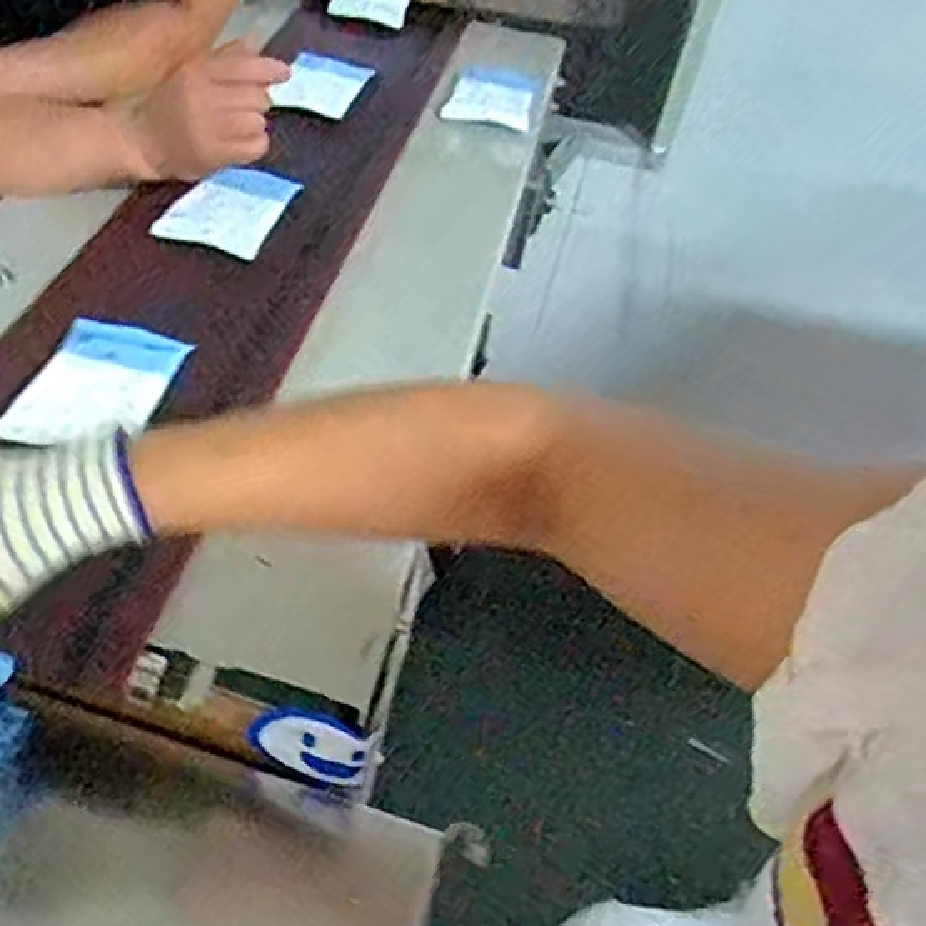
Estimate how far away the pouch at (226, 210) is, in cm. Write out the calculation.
Edges: (149, 232), (302, 185)
Actual span ≈ 13.5 cm
Span in pixels = √((302 − 149)² + (232 − 185)²) = 160 px
Focal length ≈ 980 px
Depth = focal length × actual span / span in pixels = 980 × 13.5 / 160 = 82.7 cm
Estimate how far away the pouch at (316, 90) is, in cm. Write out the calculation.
Edges: (270, 98), (375, 72)
Actual span ≈ 11.1 cm
Span in pixels = √((375 − 270)² + (98 − 72)²) = 108 px
Depth = focal length × actual span / span in pixels = 980 × 11.1 / 108 = 100.7 cm
